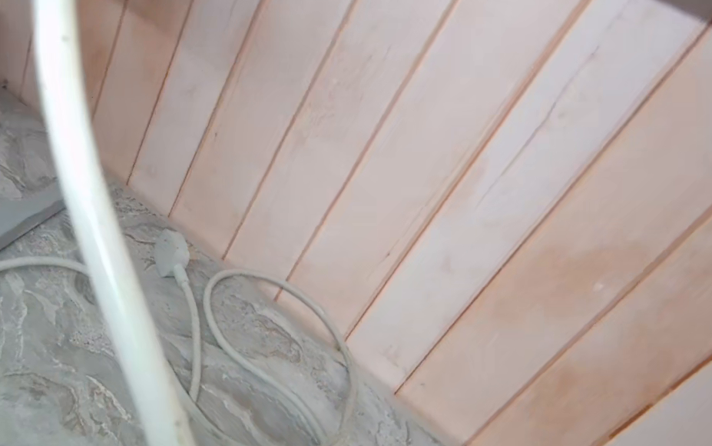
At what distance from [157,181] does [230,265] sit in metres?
0.120

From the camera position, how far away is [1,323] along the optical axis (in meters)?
0.311

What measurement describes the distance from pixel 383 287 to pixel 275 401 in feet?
0.502

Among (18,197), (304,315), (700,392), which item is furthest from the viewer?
(304,315)

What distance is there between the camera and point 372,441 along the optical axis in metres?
0.436

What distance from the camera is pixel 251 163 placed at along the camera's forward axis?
508 mm

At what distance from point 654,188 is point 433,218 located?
0.145 metres

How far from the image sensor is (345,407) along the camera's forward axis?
436 millimetres

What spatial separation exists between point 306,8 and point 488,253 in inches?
9.71

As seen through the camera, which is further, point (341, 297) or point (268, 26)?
point (341, 297)

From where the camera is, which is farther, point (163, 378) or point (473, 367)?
point (473, 367)

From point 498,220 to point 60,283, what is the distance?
360 mm

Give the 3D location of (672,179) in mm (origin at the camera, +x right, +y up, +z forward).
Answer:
(204, 27, 435)

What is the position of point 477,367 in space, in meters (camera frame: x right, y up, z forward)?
(0.098, -0.120, 0.505)

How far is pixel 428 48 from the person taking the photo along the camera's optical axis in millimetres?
448

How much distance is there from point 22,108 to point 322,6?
0.356 metres

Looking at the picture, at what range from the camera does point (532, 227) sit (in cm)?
46.5

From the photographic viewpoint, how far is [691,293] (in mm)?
448

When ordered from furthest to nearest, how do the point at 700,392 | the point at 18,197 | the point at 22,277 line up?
1. the point at 700,392
2. the point at 18,197
3. the point at 22,277

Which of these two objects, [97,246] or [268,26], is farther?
[268,26]

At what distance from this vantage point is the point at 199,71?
495mm

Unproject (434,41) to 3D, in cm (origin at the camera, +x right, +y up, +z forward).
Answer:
(5.4, 13.3, 44.5)

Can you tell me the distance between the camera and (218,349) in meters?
0.414
